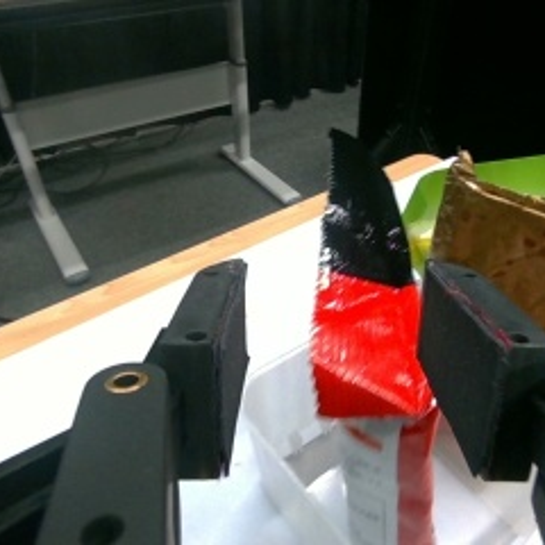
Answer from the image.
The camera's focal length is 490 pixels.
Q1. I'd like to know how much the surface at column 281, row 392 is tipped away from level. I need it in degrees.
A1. 84

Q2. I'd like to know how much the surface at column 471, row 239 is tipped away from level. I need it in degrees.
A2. 82

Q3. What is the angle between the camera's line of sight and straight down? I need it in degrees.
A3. 49

